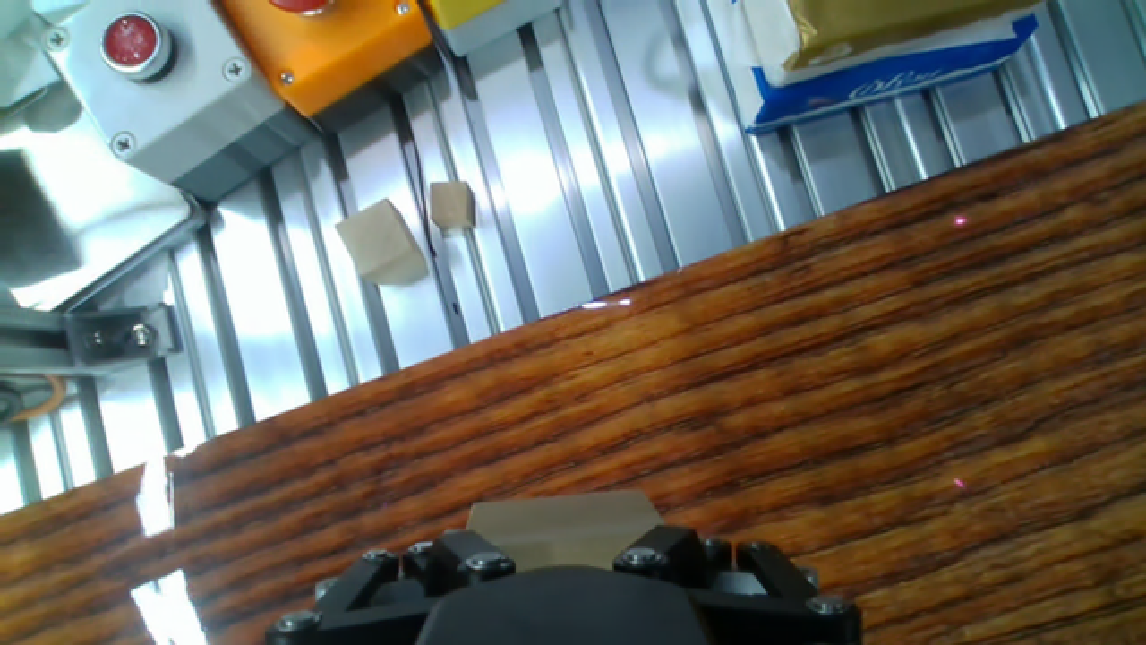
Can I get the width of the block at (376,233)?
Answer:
About 3 cm
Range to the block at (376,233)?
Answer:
About 41 cm
